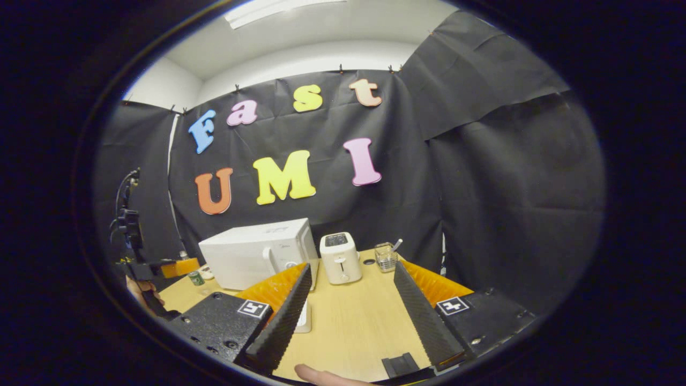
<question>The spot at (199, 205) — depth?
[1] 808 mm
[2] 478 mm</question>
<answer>1</answer>
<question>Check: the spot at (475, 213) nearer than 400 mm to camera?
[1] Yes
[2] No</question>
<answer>2</answer>
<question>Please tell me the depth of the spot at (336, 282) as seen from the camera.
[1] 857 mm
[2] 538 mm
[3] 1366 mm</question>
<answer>2</answer>
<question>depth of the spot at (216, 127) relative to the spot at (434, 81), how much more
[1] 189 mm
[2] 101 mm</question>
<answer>1</answer>
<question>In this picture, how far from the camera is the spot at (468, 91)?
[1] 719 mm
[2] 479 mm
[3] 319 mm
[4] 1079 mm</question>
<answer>2</answer>
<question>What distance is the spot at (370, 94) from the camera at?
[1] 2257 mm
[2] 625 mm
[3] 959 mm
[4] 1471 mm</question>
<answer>3</answer>
